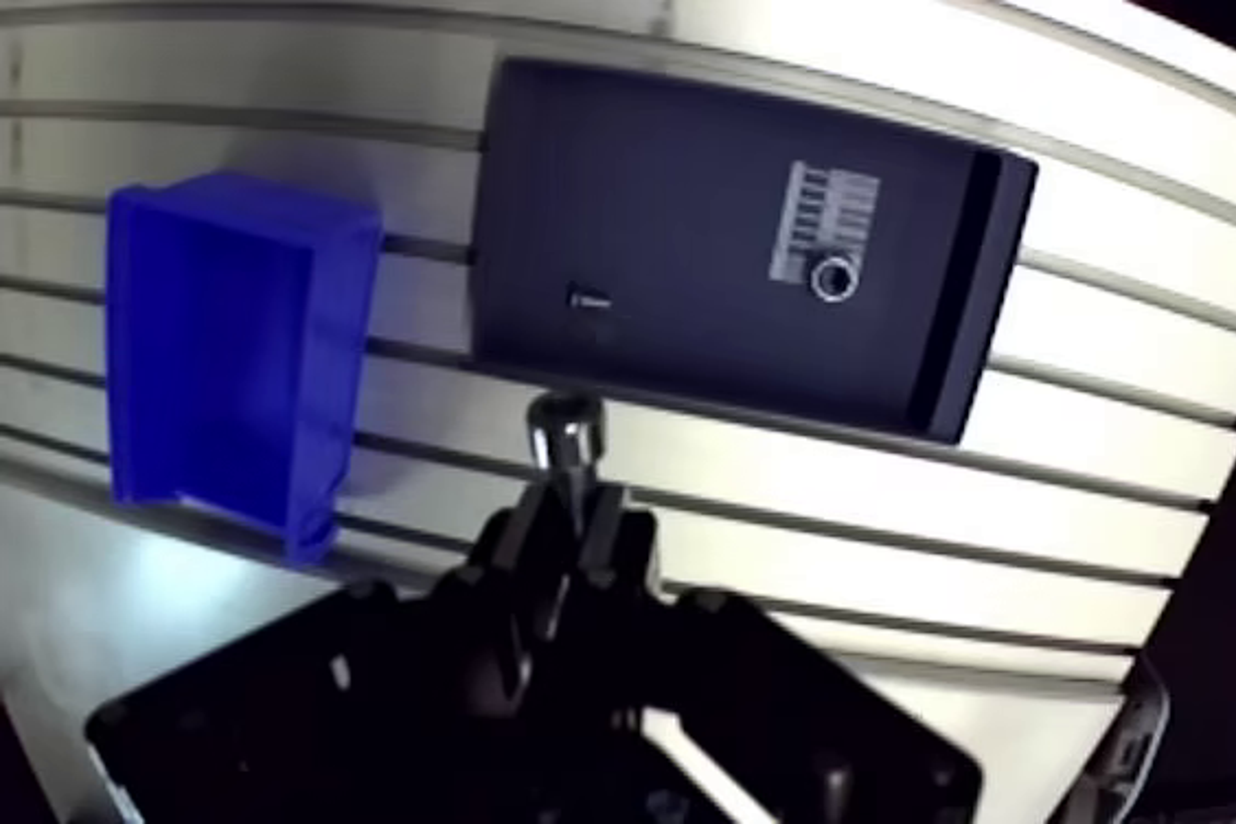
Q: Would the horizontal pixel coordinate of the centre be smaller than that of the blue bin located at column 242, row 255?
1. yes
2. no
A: 2
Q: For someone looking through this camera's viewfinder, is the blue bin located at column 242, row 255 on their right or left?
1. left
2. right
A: 1
